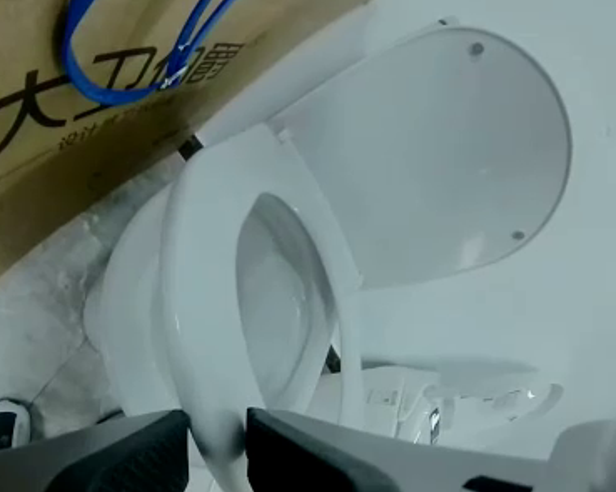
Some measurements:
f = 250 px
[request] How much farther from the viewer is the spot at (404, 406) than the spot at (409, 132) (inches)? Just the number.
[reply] 17.6
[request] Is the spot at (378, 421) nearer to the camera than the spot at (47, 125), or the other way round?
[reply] spot at (47, 125)
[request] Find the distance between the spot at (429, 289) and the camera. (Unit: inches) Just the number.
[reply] 31.9
